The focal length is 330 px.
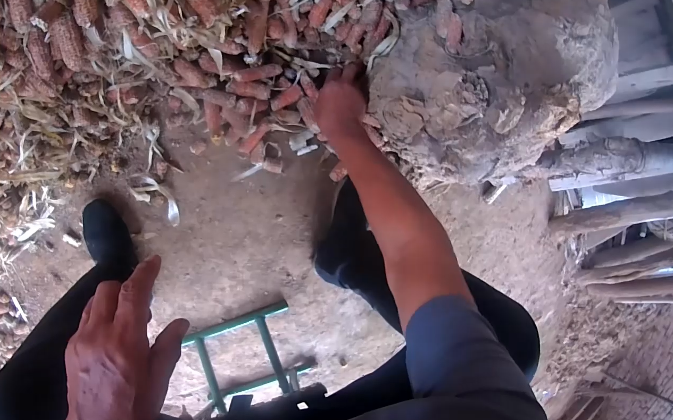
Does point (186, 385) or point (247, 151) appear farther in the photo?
point (186, 385)

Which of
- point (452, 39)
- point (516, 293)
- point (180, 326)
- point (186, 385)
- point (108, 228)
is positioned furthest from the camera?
point (516, 293)

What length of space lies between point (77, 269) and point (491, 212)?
1.111 m

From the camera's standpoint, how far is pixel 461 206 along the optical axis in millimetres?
876

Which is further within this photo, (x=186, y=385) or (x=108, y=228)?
(x=186, y=385)

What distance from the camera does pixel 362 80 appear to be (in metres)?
0.618

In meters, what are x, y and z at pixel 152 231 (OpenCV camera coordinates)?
(-0.371, 0.043, 0.589)

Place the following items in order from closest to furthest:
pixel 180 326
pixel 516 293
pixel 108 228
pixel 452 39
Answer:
pixel 180 326
pixel 452 39
pixel 108 228
pixel 516 293

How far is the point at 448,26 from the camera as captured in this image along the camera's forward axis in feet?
1.501

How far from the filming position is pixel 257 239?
686 millimetres

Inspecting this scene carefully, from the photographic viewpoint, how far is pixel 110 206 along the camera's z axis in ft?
1.667

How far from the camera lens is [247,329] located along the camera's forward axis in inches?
29.16

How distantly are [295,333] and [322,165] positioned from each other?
43.2cm

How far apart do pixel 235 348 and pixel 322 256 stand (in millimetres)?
335

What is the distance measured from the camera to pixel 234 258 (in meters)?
0.680

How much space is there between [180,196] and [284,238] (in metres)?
0.242

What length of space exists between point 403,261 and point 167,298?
55.3 centimetres

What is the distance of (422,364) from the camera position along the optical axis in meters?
0.260

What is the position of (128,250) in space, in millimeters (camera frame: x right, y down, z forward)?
(-404, 79, 546)

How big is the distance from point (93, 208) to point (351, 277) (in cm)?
52.3

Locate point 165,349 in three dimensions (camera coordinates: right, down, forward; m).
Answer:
(-0.127, 0.108, 0.208)

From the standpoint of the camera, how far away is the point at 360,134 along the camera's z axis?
51.3cm

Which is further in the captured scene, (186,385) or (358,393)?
(186,385)
